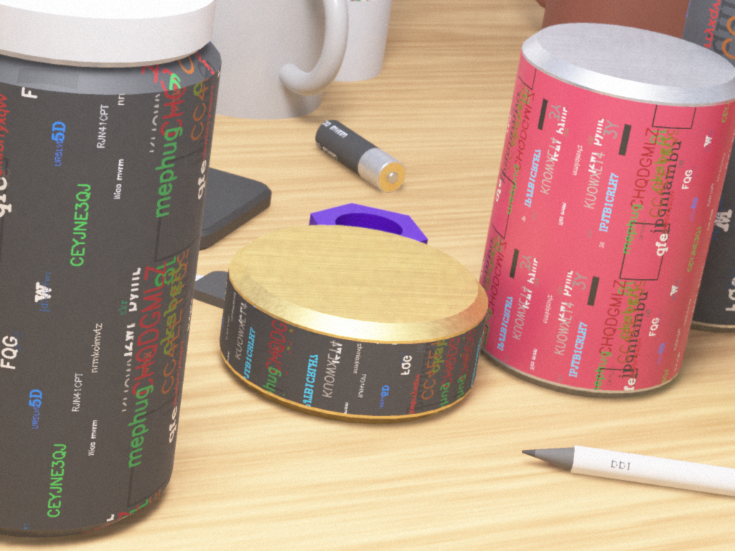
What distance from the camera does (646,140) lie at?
0.601 m

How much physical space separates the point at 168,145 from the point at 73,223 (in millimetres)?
30

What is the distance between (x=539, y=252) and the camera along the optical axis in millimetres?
625

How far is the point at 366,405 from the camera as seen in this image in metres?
0.593

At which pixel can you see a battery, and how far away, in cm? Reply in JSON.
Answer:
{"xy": [360, 156], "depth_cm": 79.5}

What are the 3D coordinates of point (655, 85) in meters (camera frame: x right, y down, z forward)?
(0.090, -0.059, 0.598)

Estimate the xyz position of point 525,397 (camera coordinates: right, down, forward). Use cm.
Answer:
(5.2, 4.0, 63.4)

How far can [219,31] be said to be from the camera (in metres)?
0.837

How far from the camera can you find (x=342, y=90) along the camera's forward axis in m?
0.910

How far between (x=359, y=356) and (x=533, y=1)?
0.570 metres

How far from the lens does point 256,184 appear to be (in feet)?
2.479

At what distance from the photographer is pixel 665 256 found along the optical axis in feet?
2.037

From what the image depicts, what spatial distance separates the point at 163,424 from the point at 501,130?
0.403 metres

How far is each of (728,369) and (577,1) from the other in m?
0.315

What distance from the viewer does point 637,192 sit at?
0.608m

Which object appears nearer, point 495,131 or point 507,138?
point 507,138

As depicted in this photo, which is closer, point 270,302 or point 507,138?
point 270,302

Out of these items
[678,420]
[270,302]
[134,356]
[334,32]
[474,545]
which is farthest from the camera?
[334,32]
